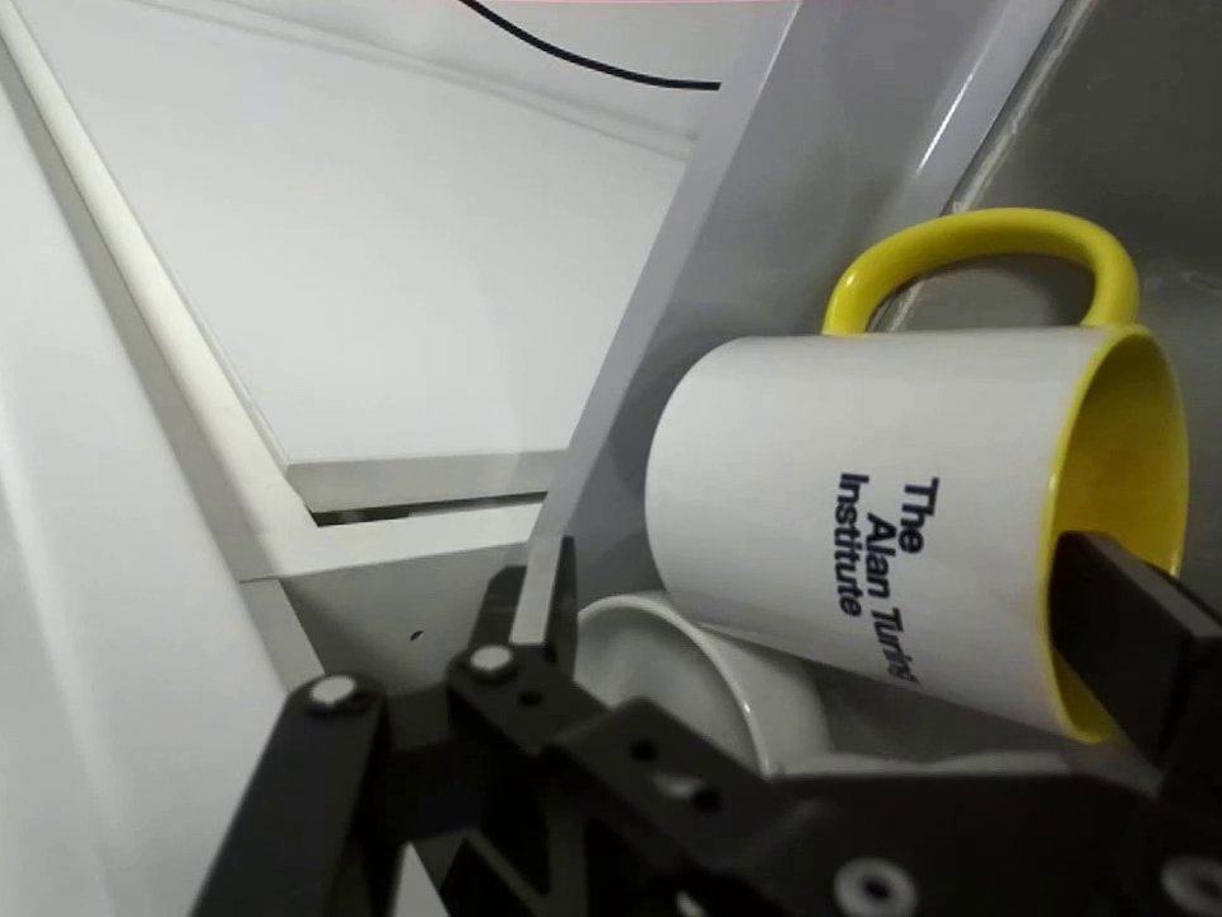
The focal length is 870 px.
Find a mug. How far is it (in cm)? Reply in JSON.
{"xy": [880, 466], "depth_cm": 16.8}
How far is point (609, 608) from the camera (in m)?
0.26
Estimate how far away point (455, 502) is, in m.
0.29
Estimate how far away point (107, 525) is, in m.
0.19
